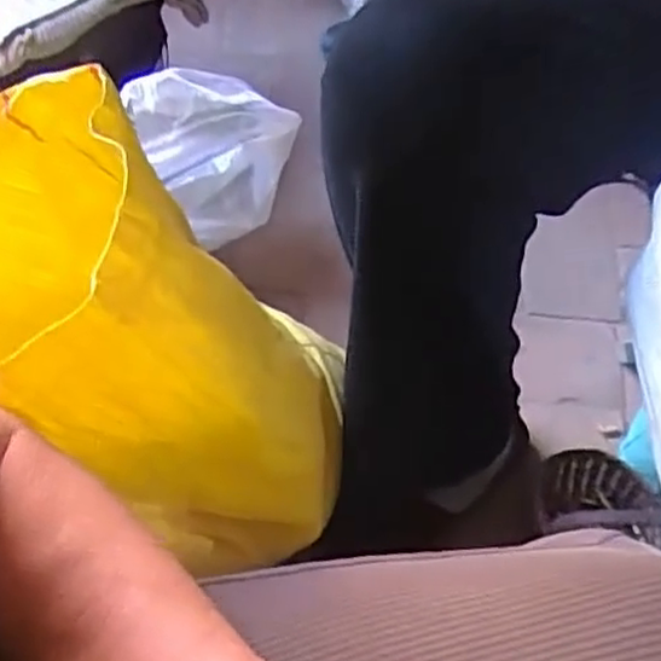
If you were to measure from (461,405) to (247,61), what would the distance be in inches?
29.96

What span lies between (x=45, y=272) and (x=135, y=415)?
340mm

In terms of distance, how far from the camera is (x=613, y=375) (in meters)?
0.90

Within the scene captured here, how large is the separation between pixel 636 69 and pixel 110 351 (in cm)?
53.4

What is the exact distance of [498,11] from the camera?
635 mm

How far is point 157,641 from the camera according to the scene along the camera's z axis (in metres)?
0.29

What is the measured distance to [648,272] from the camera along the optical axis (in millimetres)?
516

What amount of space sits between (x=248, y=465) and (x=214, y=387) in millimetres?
94

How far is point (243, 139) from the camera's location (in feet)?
2.88

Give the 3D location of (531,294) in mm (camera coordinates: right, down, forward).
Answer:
(217, -40, 905)

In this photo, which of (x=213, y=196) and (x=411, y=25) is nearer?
(x=411, y=25)

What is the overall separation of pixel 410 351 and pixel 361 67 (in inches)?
9.79

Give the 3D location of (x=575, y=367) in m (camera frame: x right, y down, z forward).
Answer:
(0.264, 0.040, 0.908)

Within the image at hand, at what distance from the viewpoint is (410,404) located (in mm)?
770

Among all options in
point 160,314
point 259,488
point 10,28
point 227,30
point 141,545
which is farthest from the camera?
point 227,30

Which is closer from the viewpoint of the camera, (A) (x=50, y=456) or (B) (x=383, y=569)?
(A) (x=50, y=456)

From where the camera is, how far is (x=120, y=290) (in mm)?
366

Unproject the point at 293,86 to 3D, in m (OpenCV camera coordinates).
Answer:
(-0.060, -0.393, 1.306)

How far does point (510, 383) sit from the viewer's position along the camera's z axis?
2.453ft

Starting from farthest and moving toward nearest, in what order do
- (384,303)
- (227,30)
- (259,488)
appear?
1. (227,30)
2. (384,303)
3. (259,488)

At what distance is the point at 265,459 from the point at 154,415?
0.11m

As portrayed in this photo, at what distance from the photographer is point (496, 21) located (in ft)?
2.12

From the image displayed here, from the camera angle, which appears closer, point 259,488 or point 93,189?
point 259,488
